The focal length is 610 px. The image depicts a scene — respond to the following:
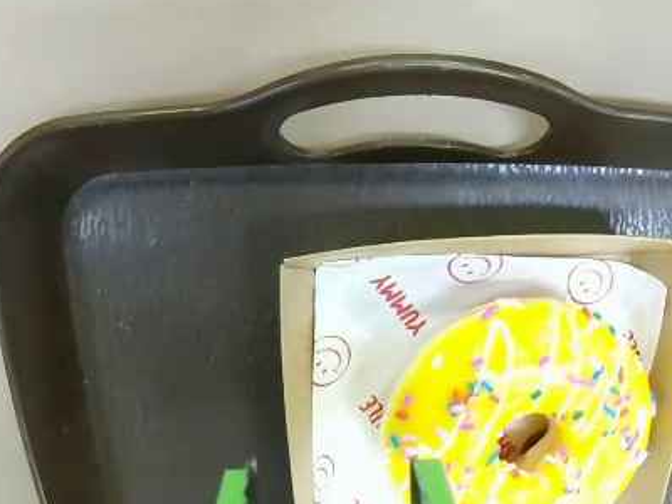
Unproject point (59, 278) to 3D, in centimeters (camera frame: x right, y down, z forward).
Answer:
(-10.2, 0.8, 21.0)

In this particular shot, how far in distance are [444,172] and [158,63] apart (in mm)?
106

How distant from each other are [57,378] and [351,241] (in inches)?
4.80

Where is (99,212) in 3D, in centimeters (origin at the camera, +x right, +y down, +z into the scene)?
(-8.4, -1.5, 20.7)

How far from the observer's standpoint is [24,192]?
0.190 m

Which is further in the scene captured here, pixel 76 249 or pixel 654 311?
pixel 76 249

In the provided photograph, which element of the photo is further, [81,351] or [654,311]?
[81,351]

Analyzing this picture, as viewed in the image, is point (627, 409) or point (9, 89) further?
point (9, 89)

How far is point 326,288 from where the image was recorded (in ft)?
0.610

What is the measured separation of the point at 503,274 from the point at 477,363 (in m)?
0.029

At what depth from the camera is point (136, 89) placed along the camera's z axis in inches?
7.98

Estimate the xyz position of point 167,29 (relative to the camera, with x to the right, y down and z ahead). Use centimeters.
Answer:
(-5.9, -7.8, 19.8)

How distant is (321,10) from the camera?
19.6 cm

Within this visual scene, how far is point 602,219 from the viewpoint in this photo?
20.5 centimetres

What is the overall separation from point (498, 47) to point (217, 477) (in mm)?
193

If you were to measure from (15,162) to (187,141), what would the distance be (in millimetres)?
59

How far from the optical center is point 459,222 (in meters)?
0.206

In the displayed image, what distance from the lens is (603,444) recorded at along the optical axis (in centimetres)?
18.1

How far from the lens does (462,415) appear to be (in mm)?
178

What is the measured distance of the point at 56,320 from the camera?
21.0cm

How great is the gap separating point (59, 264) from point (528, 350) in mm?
165
